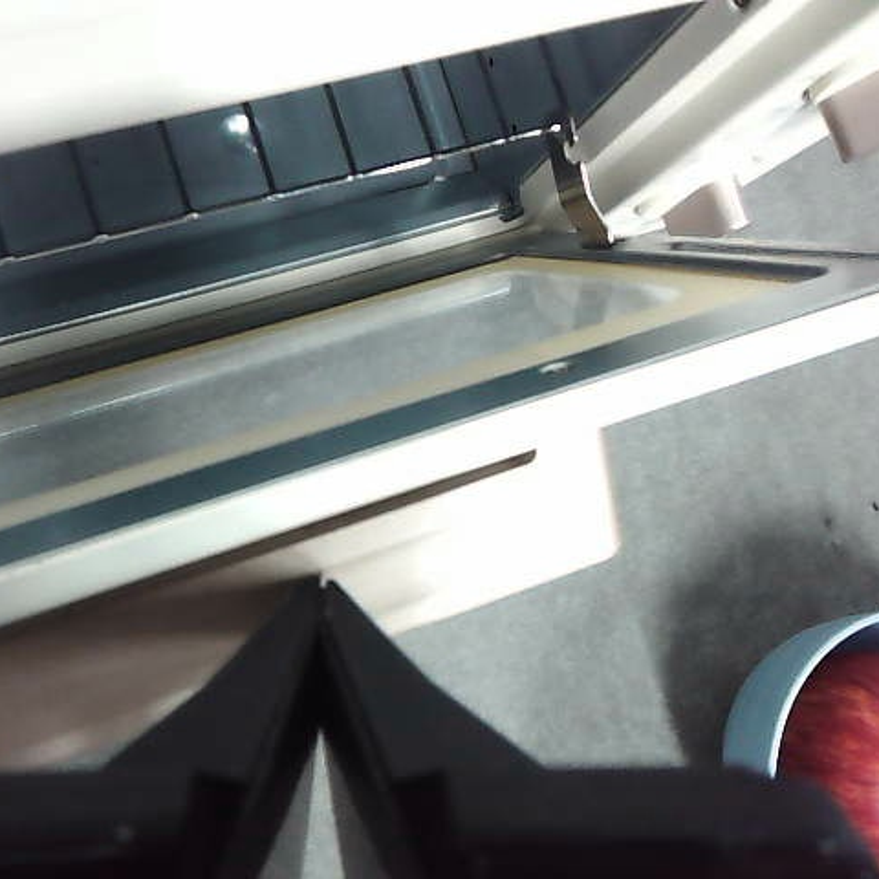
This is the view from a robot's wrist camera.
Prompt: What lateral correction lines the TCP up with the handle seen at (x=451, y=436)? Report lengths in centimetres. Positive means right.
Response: 1.8

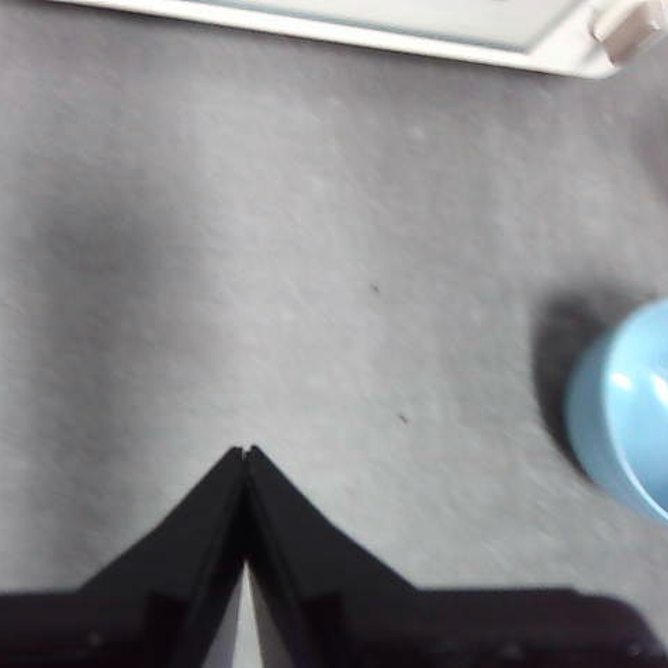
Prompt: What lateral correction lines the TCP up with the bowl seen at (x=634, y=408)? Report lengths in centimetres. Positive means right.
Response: 22.6

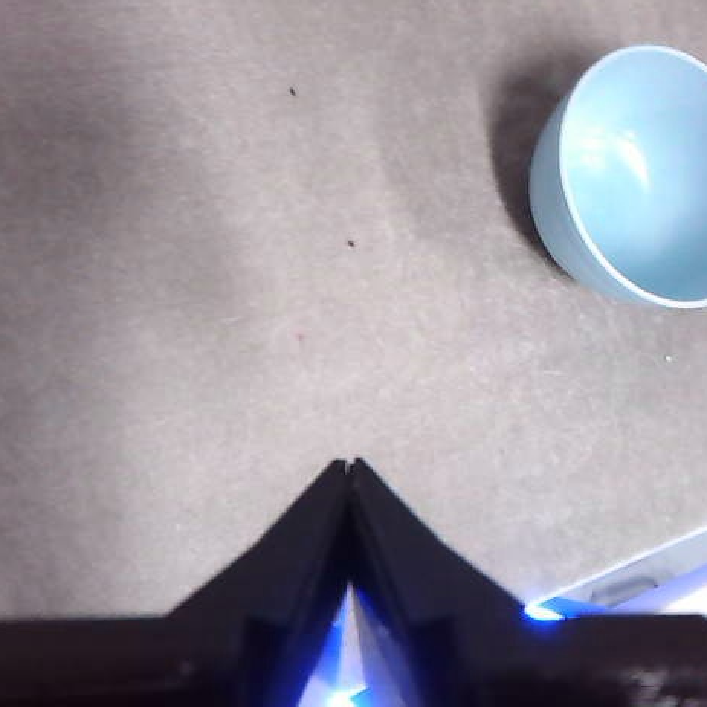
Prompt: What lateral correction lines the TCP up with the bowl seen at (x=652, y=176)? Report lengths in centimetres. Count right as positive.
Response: 15.7

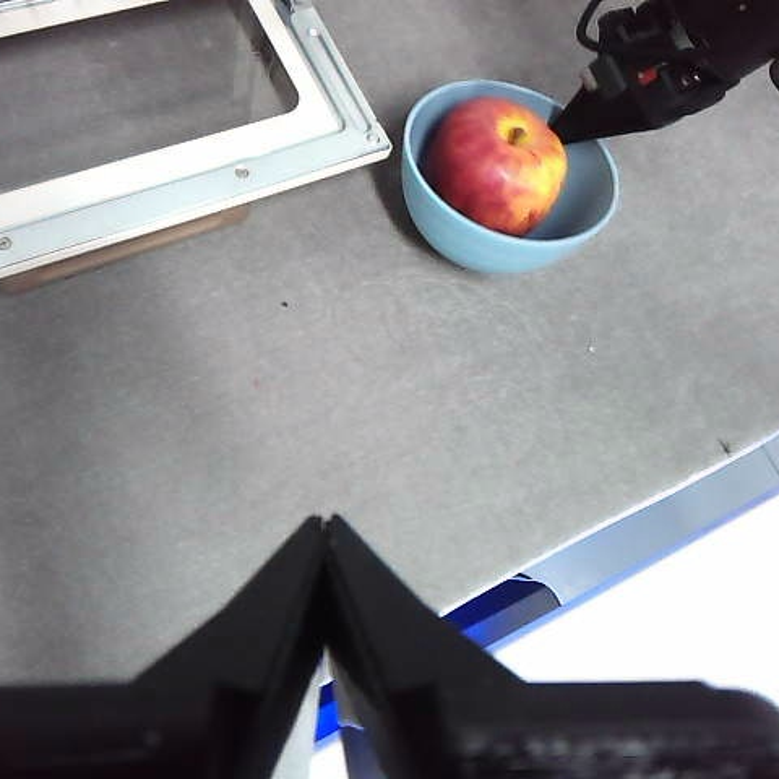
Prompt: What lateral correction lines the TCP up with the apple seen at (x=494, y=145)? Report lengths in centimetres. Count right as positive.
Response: 8.9

